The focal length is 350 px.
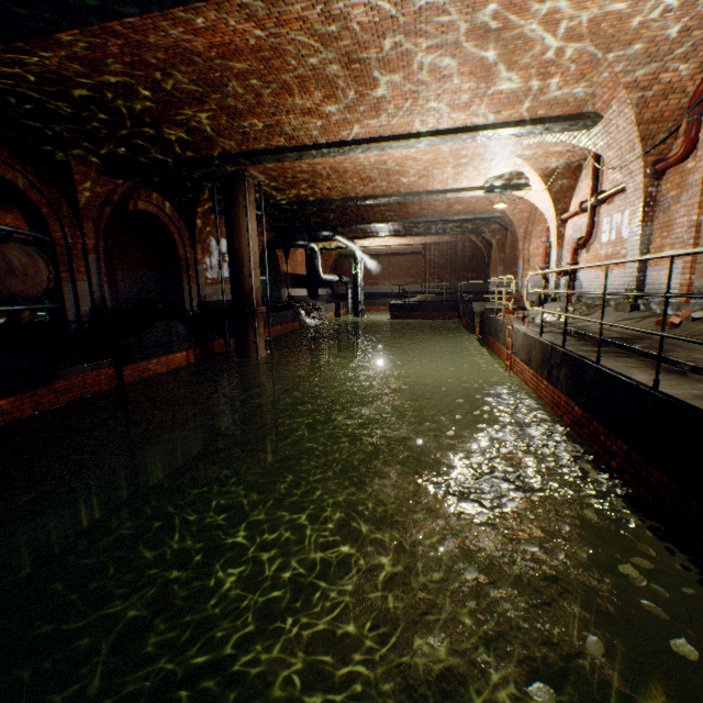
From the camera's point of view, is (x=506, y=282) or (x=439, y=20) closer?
(x=439, y=20)

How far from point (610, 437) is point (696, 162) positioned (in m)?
5.08

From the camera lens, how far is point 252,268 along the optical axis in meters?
11.2

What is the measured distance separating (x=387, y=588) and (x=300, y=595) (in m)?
1.86

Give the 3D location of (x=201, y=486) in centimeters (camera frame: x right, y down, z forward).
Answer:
(-459, 412, 1077)

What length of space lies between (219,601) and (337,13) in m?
10.5

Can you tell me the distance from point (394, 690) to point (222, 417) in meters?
10.3

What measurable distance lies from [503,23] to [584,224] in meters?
7.08

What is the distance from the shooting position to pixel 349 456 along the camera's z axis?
1373 cm

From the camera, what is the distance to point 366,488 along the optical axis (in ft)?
37.8

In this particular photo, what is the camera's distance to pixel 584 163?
10.4 m

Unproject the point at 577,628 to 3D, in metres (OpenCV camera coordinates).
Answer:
(3.33, 4.10, 5.19)

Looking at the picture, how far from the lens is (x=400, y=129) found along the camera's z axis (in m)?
7.67

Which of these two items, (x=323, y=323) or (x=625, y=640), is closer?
(x=625, y=640)

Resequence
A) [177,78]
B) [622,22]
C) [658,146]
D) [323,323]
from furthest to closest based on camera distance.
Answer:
1. [323,323]
2. [658,146]
3. [177,78]
4. [622,22]

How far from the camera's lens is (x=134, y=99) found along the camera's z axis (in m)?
6.79

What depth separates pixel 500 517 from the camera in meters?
8.62

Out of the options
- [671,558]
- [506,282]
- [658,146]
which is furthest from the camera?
[506,282]

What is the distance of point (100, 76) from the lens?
6.01 metres

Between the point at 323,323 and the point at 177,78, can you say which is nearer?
the point at 177,78

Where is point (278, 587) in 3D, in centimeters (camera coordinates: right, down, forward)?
(-161, 520, 775)

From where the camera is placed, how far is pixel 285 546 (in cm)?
898

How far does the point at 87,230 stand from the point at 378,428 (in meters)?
12.9
